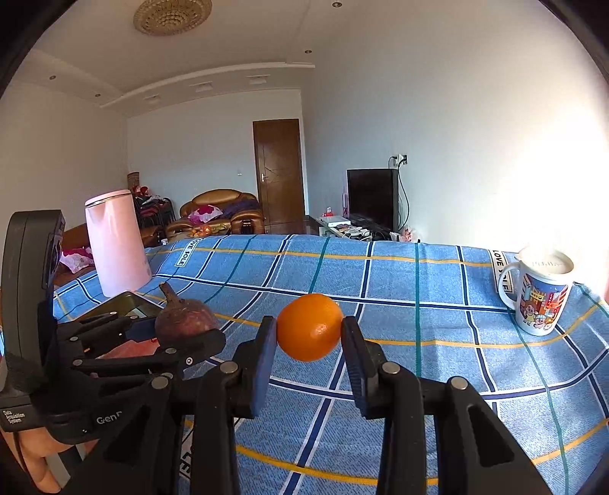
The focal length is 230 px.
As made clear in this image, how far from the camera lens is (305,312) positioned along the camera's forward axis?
0.377ft

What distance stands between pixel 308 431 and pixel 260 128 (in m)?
4.613

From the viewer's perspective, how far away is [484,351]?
0.191 metres

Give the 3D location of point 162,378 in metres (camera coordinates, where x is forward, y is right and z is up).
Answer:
(0.061, -0.049, -0.039)

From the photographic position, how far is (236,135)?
370.3 centimetres

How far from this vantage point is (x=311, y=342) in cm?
11.2

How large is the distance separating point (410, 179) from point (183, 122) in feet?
13.349

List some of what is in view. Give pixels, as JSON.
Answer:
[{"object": "white mug", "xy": [540, 291]}]

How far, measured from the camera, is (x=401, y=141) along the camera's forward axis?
56.65 inches

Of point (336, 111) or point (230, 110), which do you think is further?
point (230, 110)

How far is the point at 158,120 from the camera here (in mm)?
3141

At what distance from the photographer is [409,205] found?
1.528 meters

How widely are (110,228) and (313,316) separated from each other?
18.31 inches

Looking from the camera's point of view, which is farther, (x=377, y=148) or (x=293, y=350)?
(x=377, y=148)

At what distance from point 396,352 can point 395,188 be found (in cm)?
140.5

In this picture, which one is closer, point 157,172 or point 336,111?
point 336,111

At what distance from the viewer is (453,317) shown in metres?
0.259

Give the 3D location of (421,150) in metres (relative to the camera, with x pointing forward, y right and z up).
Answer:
(1.265, 0.742, 0.729)
